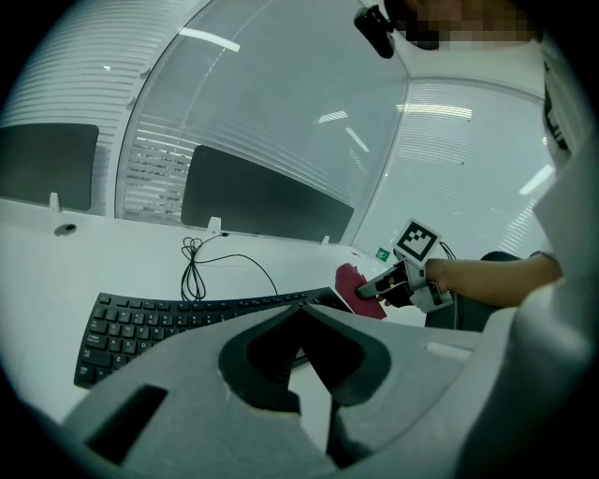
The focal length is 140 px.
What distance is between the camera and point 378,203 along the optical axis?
2.979ft

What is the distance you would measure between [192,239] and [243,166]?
25.8 centimetres

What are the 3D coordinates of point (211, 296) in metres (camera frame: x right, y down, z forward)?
(-0.153, 0.104, 0.214)

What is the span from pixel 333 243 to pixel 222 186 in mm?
666

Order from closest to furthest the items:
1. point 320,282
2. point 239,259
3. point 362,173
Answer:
point 239,259, point 320,282, point 362,173

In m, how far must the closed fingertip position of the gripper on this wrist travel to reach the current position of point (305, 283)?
0.26

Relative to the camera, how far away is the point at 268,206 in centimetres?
49.5

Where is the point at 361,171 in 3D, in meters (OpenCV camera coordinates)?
(0.370, -0.390, 0.759)

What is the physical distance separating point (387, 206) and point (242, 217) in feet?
2.95

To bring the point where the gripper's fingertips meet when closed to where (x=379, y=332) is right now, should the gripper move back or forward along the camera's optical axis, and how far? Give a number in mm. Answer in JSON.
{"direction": "back", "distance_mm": 54}

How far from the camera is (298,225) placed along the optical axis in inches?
24.29

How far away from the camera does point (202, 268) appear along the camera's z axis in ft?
0.87

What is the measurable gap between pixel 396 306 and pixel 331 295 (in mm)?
149

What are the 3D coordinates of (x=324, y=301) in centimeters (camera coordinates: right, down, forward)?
(5.3, 13.9, 28.4)

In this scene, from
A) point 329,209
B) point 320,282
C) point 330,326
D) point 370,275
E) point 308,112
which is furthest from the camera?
point 329,209

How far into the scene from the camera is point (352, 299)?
11.19 inches

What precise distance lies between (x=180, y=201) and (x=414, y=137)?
134.9cm

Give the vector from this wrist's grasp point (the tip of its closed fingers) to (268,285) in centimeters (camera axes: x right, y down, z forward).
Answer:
(-7.9, 5.7, 19.3)

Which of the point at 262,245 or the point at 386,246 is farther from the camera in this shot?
the point at 386,246

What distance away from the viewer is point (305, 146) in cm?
51.0

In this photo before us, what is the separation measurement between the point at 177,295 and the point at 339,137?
792 mm

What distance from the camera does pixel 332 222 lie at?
74.2 cm

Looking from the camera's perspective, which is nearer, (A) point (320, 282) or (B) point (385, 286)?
(B) point (385, 286)

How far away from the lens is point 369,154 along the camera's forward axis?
0.73 metres

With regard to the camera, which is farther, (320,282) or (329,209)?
(329,209)

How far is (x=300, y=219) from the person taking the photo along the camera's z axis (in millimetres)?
610

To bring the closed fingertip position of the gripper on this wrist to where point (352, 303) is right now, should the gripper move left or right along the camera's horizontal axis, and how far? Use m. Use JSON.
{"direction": "right", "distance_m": 0.108}
